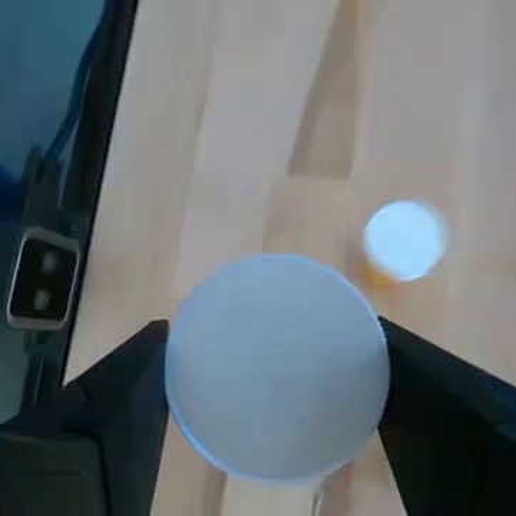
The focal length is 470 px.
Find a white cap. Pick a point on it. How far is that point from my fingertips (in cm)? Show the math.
Where the fingertips would meet: pixel (269, 338), depth ≈ 10.9 cm
White cap: pixel (406, 237), depth ≈ 16.0 cm
Forward = object depth − fingertip depth = 16.0 − 10.9 = 5.1 cm
Right of the fingertips ≈ 5.2 cm
Down from the fingertips ≈ -2.6 cm
Straight-line distance = √(forward² + right² + down²) = √(5.1² + 5.2² + (-2.6)²) = 7.7 cm
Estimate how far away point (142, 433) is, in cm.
8.2
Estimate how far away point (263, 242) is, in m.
0.23
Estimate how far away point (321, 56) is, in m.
0.24
